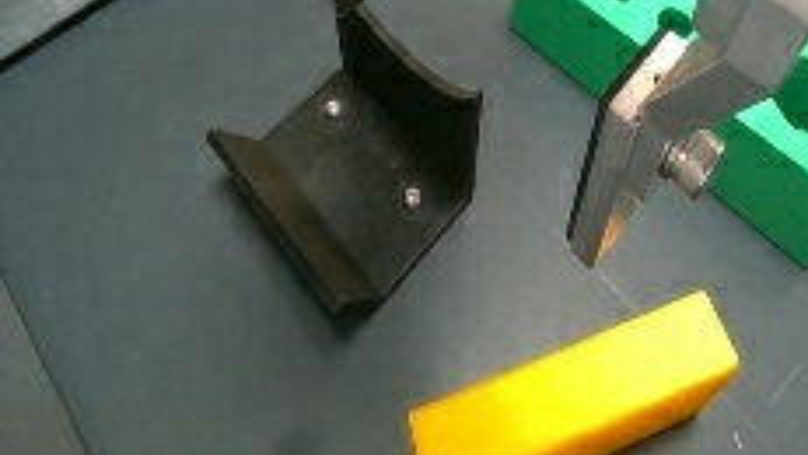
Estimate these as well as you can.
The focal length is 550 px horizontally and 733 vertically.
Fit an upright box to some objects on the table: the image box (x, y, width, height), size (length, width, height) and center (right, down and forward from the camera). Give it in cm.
- black metal bracket: [210, 7, 273, 305], [11.8, 10.7, 6.0], [-3.5, -3.6, 32.2] cm

